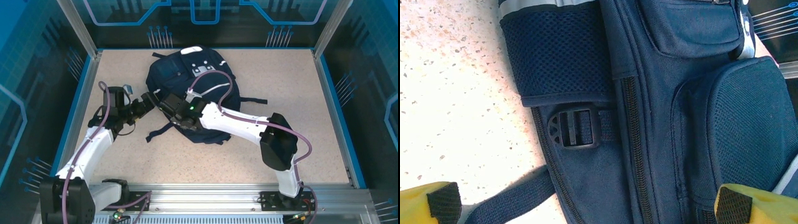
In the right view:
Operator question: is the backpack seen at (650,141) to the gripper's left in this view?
no
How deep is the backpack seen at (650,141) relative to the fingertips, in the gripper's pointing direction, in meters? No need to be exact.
0.08 m
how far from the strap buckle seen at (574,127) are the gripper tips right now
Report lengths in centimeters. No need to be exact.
11 cm
